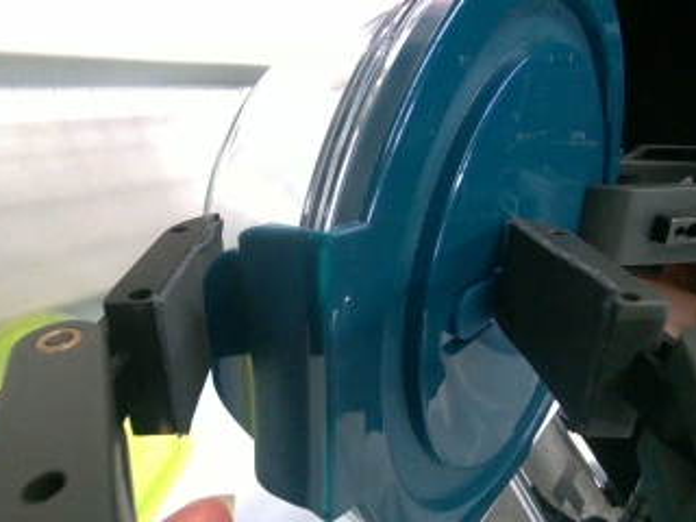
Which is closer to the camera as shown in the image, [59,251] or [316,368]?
[316,368]

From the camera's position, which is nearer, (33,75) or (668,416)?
(668,416)

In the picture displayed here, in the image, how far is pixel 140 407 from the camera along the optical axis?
0.243 feet

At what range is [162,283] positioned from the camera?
2.90 inches

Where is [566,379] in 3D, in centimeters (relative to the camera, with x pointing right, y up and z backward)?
(3.9, -2.1, -8.6)

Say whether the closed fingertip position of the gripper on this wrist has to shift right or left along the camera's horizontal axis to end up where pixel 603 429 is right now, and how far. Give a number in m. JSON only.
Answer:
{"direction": "right", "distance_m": 0.037}

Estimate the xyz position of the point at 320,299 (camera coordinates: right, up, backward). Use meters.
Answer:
(-0.004, -0.006, -0.072)

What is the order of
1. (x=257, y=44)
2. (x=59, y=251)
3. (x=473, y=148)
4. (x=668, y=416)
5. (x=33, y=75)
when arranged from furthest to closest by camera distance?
(x=257, y=44)
(x=33, y=75)
(x=59, y=251)
(x=473, y=148)
(x=668, y=416)

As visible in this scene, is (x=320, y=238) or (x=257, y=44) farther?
(x=257, y=44)

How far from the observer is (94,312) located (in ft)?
0.941

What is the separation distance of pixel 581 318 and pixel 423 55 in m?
0.052

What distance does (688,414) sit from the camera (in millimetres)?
61

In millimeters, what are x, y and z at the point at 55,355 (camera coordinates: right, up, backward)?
(-42, -14, -66)

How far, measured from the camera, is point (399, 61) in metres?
0.081

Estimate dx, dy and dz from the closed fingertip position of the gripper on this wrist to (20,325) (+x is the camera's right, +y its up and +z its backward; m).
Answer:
(-0.164, -0.024, -0.106)

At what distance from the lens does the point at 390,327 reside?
88 millimetres

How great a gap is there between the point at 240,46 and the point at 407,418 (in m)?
0.472

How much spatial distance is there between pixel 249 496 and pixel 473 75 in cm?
28.8

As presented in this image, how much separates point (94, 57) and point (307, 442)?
387mm

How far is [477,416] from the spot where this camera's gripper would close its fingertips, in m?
0.053

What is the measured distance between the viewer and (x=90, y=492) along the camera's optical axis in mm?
46

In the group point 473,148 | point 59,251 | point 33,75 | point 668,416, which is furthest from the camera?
point 33,75

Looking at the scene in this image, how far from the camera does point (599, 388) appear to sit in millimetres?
78

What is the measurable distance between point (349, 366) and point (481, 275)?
0.143ft

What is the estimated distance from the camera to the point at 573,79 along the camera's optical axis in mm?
133

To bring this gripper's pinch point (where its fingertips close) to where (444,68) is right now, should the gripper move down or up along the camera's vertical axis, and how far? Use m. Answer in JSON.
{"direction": "up", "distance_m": 0.040}

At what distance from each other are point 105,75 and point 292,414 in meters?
0.371
